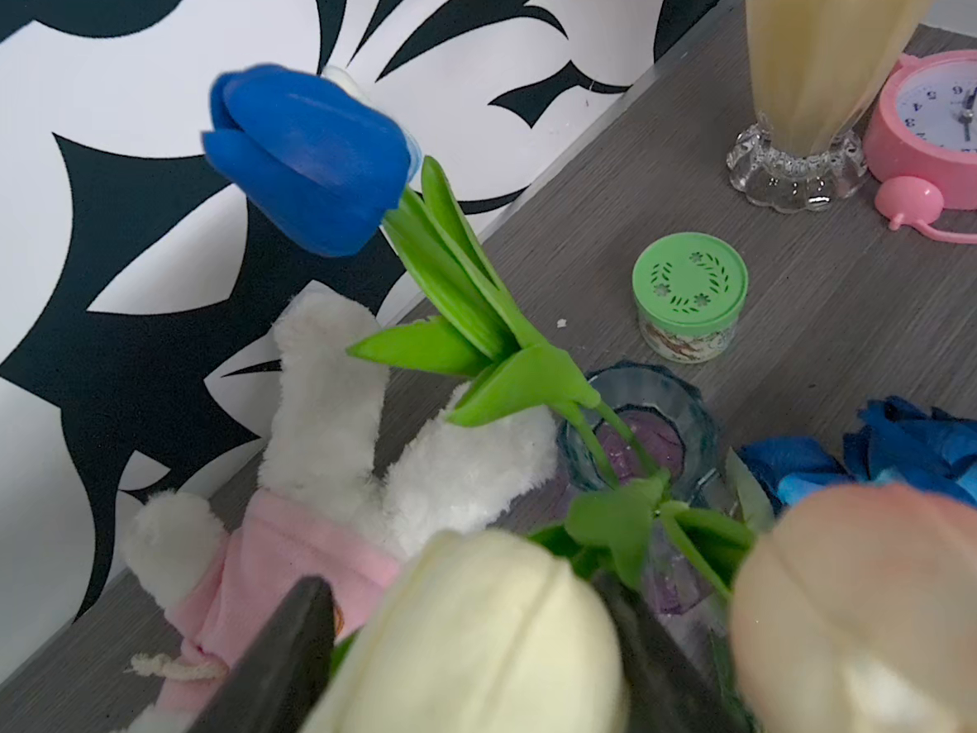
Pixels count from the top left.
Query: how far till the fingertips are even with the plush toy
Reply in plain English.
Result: Ignoring sideways offset, the plush toy is ahead of the fingertips along the tool axis by 0.151m.
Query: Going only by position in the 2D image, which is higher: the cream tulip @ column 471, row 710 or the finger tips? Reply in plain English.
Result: In the 2D image, the finger tips appear higher than the cream tulip @ column 471, row 710.
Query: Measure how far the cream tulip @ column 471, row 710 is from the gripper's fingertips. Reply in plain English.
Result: The cream tulip @ column 471, row 710 is located 0.026m from the end effector's fingertips.
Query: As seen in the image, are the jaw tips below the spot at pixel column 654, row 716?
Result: No.
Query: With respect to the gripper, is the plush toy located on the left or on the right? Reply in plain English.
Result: The side of the gripper that the plush toy is on is the left.
